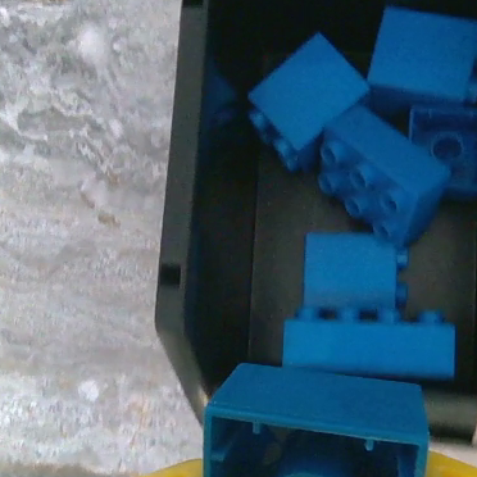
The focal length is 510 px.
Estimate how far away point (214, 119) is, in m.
0.171
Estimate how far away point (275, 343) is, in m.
0.224
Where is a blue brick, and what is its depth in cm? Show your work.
Location: (389, 184)
Opposite edges: (325, 138), (433, 216)
Apparent size = sqrt((433 - 325)^2 + (216 - 138)^2) = 133 px
Real size ≈ 5.3 cm
Depth = focal length * real size / apparent size = 510 * 5.3 / 133 = 20.3 cm
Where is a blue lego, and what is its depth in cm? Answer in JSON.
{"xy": [317, 454], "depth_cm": 8.2}
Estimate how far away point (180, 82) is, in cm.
15.8
